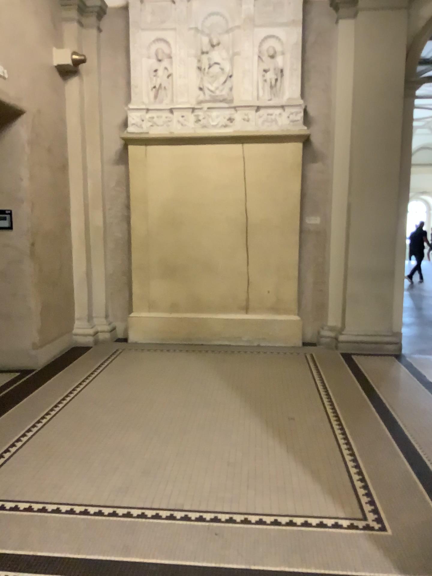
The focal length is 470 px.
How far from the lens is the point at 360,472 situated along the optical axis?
2963 millimetres

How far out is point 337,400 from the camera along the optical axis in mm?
4137

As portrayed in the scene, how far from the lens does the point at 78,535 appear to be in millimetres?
2393

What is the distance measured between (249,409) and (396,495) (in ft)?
4.80

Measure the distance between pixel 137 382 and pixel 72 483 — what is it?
5.86ft

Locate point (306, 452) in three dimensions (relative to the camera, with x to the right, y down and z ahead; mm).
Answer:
(621, 1166, 3234)

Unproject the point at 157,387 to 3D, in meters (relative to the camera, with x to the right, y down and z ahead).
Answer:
(-0.55, 1.00, 4.51)

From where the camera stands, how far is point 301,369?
500 cm

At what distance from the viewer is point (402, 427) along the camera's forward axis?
3.62m

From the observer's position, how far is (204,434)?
3.52 meters

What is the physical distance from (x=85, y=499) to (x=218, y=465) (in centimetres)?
85

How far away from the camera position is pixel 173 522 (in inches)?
98.8

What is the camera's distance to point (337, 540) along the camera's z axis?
93.0 inches

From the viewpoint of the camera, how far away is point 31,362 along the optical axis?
4.97 m

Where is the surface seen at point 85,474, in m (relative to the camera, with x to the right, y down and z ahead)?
(-0.81, 1.20, 2.95)

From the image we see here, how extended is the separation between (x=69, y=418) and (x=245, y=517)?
182 centimetres
